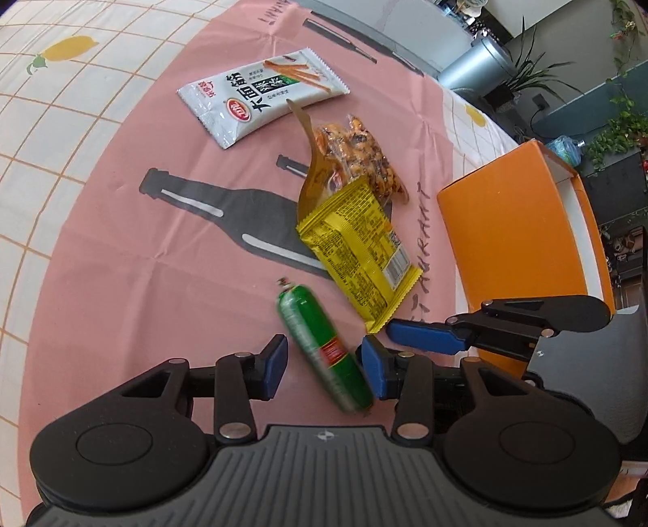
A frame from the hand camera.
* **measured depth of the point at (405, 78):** 31.4 centimetres
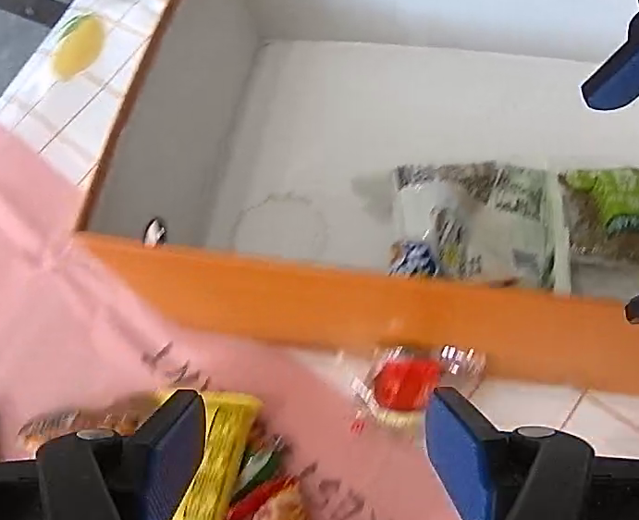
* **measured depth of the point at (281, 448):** 33.7 centimetres
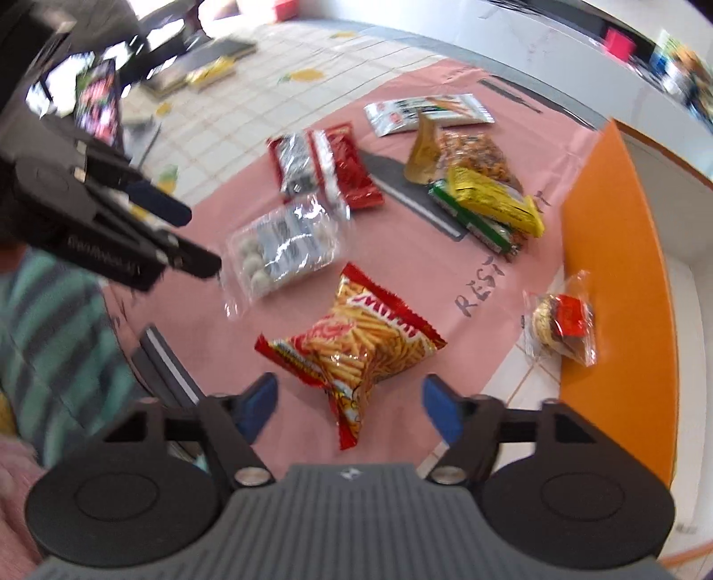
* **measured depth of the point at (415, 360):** 20.0 centimetres
